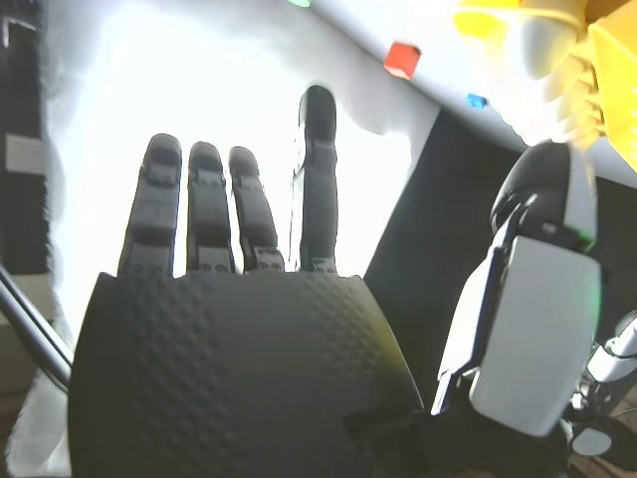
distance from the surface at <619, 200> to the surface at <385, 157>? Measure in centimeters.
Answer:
~60.1cm
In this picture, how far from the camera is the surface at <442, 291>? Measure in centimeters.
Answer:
~85.3cm
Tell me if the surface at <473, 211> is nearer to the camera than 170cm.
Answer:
Yes
